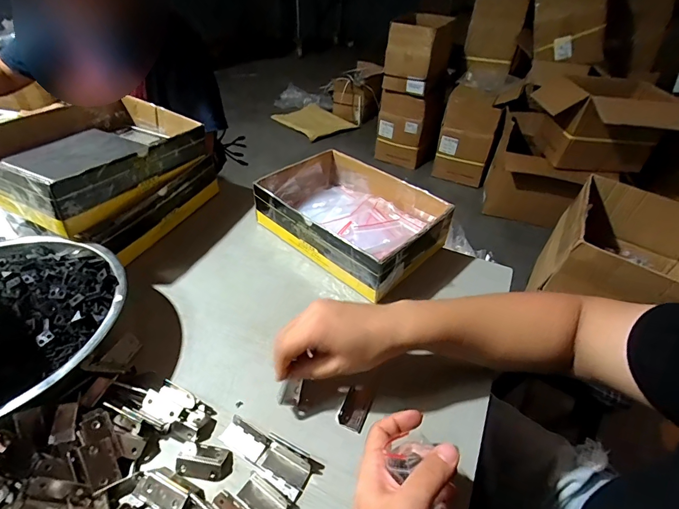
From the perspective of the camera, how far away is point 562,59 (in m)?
1.91

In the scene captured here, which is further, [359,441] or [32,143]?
[32,143]

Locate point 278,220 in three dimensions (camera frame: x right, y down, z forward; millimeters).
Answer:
(-90, -50, 555)

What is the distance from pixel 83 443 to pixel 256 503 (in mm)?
151

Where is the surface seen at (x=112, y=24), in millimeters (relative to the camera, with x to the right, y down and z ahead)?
(-436, -442, 724)

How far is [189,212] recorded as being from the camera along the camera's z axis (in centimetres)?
60.6

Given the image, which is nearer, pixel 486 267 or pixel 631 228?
pixel 486 267

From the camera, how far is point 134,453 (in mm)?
334

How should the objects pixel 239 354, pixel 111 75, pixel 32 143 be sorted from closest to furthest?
pixel 239 354 → pixel 32 143 → pixel 111 75

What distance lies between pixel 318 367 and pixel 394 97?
6.658ft

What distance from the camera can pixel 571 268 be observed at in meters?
0.63

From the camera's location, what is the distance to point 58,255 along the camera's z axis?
0.45 metres

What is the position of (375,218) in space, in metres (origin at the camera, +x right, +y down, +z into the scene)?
(0.053, -0.053, 0.560)

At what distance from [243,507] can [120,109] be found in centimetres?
60.9

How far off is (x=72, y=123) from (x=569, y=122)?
1743 millimetres

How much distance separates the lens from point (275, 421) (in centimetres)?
36.9

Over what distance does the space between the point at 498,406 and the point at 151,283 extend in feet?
1.76

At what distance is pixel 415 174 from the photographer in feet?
7.79

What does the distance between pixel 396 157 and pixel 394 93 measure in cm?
38.5

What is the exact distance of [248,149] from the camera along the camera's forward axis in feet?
8.01

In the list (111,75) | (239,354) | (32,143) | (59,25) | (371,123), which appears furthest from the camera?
(371,123)

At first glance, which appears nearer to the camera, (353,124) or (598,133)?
(598,133)

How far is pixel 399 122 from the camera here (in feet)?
7.17
